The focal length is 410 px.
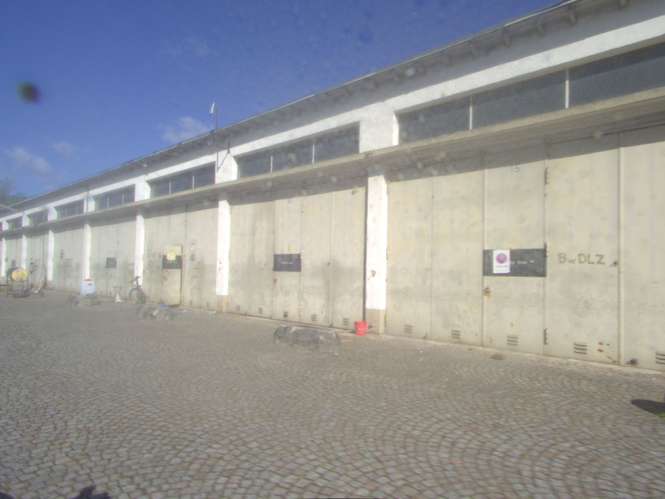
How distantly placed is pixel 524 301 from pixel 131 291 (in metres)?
13.6

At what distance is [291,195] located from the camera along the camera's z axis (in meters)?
11.3

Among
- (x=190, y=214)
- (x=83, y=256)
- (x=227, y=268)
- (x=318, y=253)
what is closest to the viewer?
(x=318, y=253)

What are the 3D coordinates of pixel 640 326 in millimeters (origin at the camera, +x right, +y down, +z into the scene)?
(4634, 1113, 6048)

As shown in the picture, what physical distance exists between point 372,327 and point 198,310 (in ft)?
23.8

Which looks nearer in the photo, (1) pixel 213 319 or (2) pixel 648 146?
(2) pixel 648 146

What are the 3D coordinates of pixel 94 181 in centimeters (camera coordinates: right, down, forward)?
(-1173, -323, 2031)

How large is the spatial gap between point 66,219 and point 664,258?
26.2 meters

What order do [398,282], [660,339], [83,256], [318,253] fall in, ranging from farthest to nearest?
1. [83,256]
2. [318,253]
3. [398,282]
4. [660,339]

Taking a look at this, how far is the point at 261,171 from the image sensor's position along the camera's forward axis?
12369 millimetres

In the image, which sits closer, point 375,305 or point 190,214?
point 375,305

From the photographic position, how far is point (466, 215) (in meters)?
7.99

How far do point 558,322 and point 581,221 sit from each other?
1640mm

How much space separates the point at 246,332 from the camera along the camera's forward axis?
954 centimetres

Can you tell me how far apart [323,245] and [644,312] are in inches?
262

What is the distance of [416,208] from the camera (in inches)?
343

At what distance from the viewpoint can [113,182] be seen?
63.2 feet

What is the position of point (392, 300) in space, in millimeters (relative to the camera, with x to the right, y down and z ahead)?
(1335, 1069, 8942)

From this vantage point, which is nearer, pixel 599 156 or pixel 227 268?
pixel 599 156

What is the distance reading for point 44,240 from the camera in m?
26.5

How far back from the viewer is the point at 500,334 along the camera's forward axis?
7.39 m

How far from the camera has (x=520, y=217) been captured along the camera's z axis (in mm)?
7305

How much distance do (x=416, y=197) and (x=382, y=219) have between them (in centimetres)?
90
